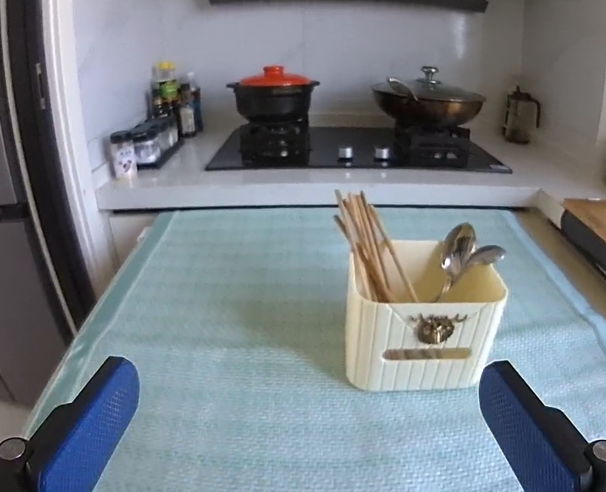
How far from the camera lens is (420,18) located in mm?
1160

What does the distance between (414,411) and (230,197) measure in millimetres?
593

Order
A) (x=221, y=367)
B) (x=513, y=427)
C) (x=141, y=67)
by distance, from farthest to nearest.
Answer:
(x=141, y=67)
(x=221, y=367)
(x=513, y=427)

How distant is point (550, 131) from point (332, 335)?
1041 millimetres

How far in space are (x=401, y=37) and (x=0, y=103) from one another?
1.180 m

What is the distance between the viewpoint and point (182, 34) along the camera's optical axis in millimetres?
1184

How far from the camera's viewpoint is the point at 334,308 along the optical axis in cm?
56.8

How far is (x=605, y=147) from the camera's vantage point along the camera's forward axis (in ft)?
2.784

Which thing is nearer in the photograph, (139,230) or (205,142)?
(139,230)

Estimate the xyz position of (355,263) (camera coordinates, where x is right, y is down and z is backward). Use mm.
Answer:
(58, 19, -448)

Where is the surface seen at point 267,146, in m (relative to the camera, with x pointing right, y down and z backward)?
(-0.091, -0.256, -1.032)

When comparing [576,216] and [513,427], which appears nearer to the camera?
[513,427]

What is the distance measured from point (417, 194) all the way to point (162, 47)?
3.212 ft

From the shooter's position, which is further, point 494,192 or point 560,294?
point 494,192

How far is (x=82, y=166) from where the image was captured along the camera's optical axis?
786mm

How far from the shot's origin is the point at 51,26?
1.984 ft

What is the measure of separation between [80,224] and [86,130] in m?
0.210

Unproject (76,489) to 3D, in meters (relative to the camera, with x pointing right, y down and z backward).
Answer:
(-0.050, 0.054, -0.069)

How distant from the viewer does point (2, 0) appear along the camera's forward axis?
55.9 centimetres

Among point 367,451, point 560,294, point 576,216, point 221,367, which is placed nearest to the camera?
point 367,451

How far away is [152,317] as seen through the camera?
1.799 ft

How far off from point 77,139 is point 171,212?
0.878 ft

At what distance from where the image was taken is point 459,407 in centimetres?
40.2
